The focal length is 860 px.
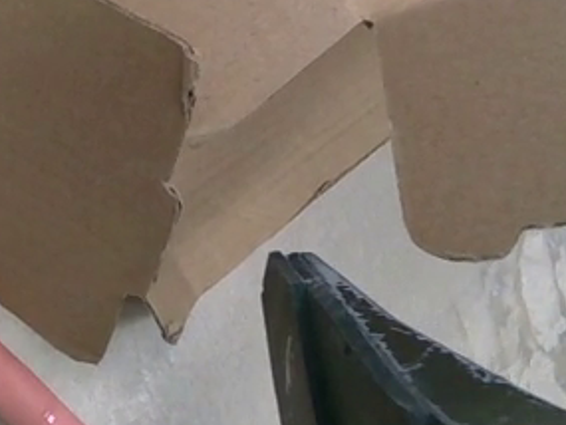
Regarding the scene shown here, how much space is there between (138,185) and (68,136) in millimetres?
15

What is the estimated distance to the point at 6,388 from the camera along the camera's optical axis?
0.605ft

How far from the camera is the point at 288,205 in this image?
26.5cm

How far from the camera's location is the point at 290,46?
0.152 meters

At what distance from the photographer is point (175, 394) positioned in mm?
224

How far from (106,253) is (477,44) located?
0.081 meters

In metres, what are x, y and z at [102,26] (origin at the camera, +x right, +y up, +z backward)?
(-0.028, 0.029, -0.129)

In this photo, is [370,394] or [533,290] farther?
[533,290]

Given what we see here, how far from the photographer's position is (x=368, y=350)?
0.110 m

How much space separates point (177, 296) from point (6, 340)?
0.166 feet

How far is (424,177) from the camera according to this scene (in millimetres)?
124

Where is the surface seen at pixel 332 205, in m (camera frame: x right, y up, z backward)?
(0.014, 0.003, -0.278)

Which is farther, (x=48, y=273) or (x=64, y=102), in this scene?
(x=48, y=273)

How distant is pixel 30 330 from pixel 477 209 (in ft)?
0.392

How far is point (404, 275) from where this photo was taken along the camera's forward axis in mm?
293

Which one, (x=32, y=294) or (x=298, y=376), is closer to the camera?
(x=298, y=376)

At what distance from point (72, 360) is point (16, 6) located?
0.101 meters

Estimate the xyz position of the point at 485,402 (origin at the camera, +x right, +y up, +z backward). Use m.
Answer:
(0.020, -0.019, -0.095)

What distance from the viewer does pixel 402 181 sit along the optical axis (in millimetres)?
126

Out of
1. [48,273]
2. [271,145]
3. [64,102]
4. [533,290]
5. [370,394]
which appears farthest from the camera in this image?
[533,290]

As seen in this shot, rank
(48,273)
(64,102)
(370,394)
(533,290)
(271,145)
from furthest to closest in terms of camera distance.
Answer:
(533,290) → (271,145) → (48,273) → (64,102) → (370,394)

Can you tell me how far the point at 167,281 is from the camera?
22.9 cm

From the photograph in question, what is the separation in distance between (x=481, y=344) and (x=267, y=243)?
9.8 centimetres
